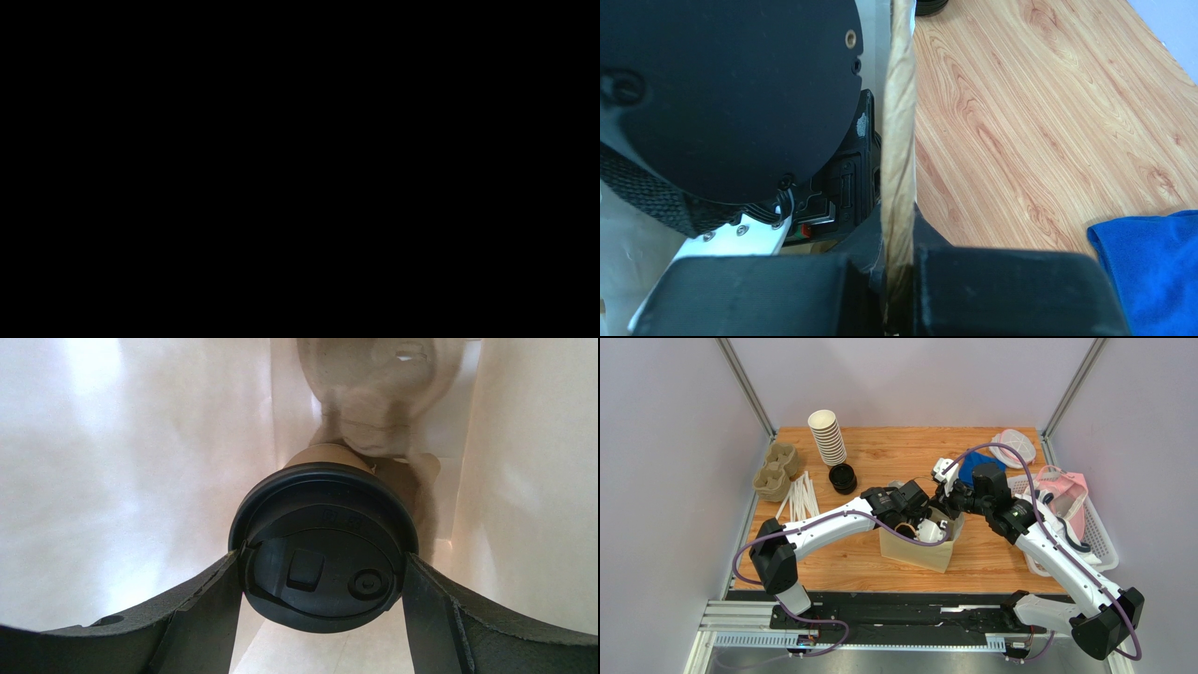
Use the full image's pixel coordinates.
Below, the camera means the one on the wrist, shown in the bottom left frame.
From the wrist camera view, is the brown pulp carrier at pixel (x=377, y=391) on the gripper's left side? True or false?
False.
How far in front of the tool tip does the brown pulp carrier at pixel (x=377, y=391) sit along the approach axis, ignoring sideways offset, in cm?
12.7 centimeters.
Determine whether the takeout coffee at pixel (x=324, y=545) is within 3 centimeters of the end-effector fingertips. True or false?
True.
